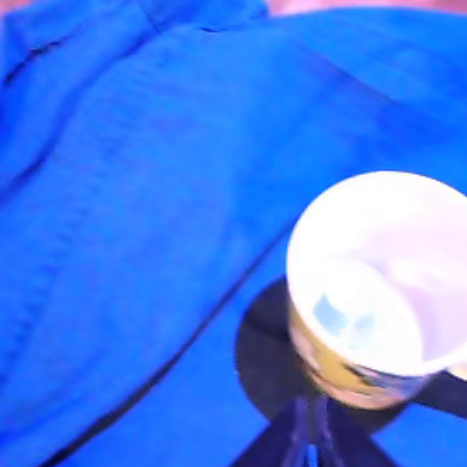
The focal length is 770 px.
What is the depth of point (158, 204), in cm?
32.9
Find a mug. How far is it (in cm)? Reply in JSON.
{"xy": [397, 264], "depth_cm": 28.6}
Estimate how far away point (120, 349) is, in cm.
31.2
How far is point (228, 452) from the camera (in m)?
0.327
